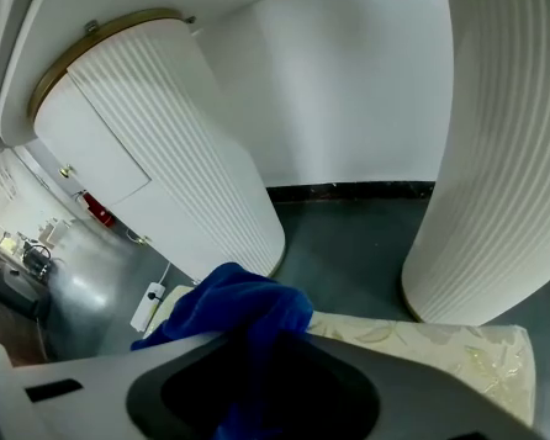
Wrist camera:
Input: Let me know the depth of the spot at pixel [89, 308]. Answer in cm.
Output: Close to 80.9 centimetres.
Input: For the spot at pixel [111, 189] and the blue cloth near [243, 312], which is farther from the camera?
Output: The spot at pixel [111, 189] is the more distant one.
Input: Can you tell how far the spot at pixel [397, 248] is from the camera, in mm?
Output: The spot at pixel [397, 248] sits about 581 millimetres away.
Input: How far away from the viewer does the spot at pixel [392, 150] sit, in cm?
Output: The depth is 58.6 centimetres.
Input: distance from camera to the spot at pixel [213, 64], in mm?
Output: Around 501 millimetres.
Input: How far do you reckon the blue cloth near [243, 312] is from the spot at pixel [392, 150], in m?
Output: ~0.713 metres
